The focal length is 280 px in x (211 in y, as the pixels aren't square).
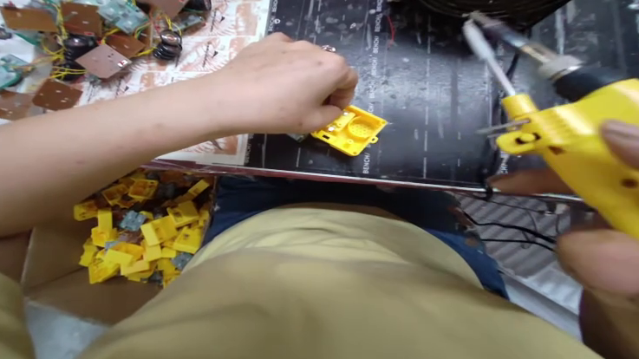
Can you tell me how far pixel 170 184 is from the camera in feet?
1.74

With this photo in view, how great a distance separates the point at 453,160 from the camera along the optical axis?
0.24 meters

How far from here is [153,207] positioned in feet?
1.63

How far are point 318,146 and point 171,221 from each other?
1.173 ft

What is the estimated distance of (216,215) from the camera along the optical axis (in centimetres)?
43.4

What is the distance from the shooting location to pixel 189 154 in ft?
0.78

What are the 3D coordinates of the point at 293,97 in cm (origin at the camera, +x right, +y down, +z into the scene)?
(-1.3, -5.6, 13.6)

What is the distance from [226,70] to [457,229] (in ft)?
1.32

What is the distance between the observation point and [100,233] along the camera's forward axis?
1.688 feet

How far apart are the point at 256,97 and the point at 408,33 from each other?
199 millimetres

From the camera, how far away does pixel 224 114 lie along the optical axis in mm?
123

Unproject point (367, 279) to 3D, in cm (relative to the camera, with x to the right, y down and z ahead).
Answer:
(2.7, 8.0, 20.8)

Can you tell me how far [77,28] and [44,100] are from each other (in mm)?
97

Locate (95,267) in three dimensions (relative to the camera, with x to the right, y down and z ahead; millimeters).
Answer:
(-438, 226, 545)

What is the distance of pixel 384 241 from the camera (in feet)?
1.02

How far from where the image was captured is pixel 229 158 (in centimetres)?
24.0
